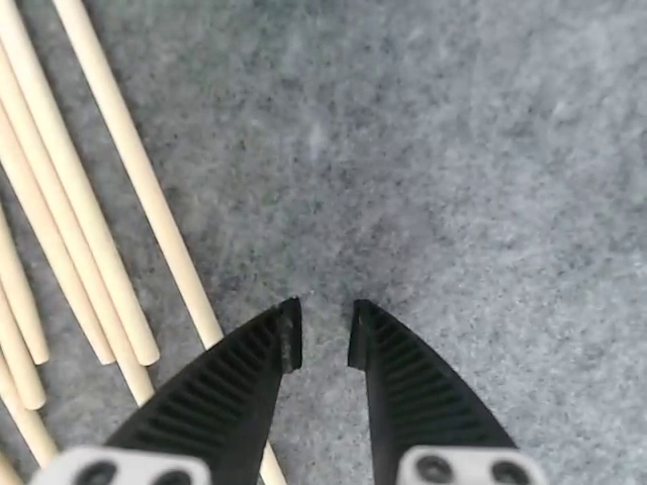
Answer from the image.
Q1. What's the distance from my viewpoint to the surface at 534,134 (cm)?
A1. 11.0 centimetres

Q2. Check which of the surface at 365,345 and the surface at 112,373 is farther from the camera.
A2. the surface at 112,373

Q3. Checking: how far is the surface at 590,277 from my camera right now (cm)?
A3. 11.9 centimetres

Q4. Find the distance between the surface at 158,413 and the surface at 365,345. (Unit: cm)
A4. 4.8 centimetres

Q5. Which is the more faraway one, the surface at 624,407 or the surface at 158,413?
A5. the surface at 624,407

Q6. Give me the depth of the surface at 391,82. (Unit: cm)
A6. 10.8 centimetres

